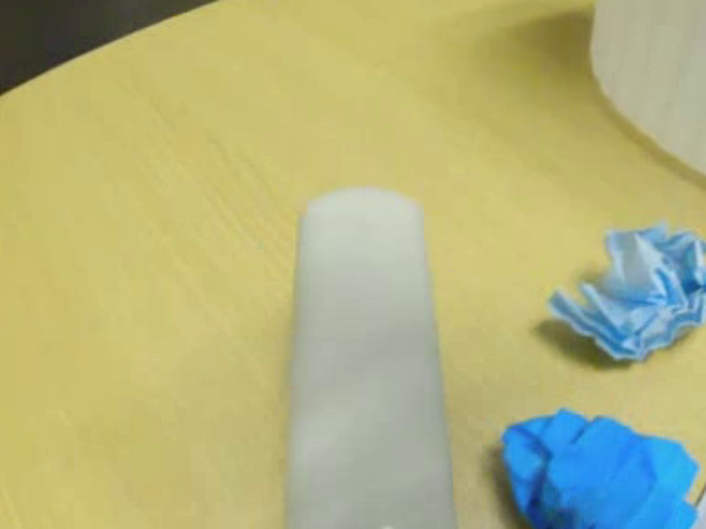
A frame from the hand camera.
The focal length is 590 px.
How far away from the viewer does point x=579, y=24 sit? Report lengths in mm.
The depth is 338 millimetres.

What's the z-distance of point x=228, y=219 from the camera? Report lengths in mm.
It's about 235 millimetres away.

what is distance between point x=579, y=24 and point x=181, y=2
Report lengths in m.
It comes to 0.280 metres.

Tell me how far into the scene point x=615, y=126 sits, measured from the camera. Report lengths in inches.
It's 10.4 inches away.

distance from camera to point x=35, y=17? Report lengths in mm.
The camera is 321 millimetres from point x=35, y=17.

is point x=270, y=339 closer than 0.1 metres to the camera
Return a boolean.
False

